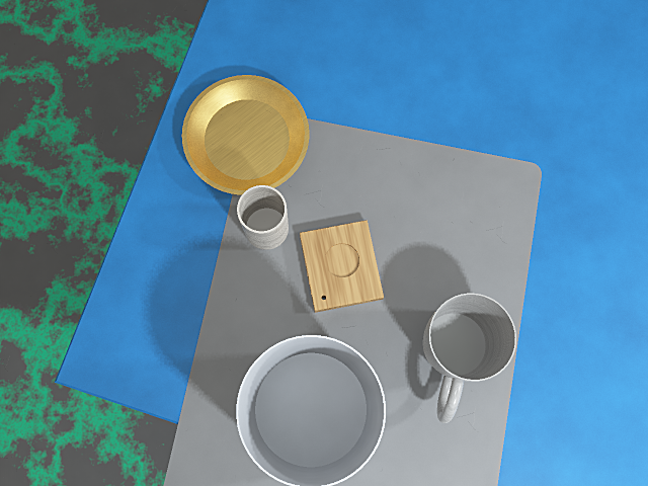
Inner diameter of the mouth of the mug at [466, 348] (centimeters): 6.9 cm
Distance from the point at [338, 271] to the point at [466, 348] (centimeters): 13.5 cm
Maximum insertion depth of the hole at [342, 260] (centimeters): 0.3 cm
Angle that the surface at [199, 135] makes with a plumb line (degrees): 50 degrees
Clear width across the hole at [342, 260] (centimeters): 3.2 cm
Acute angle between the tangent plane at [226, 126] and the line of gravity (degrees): 90 degrees
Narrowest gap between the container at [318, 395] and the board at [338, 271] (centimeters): 3.5 cm
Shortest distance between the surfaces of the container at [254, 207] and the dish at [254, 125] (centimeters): 0.9 cm
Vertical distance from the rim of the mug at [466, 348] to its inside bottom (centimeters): 7.6 cm
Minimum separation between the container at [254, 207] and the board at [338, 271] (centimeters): 1.1 cm
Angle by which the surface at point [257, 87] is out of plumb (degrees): 46 degrees
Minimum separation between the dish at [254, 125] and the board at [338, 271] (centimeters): 4.8 cm
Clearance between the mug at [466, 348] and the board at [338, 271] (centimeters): 4.6 cm
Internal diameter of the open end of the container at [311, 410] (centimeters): 10.4 cm
